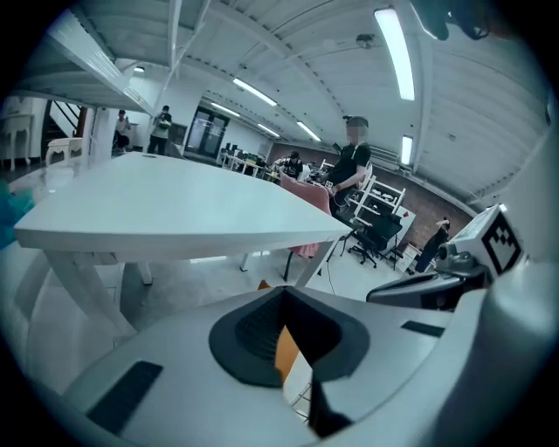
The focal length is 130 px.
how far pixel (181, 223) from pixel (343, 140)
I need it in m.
approx. 5.19 m
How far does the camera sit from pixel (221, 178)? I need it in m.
approx. 0.43 m
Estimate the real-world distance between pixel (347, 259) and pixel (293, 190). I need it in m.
approx. 1.92 m
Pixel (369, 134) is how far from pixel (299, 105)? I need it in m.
approx. 2.09 m
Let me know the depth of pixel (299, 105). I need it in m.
approx. 2.92 m
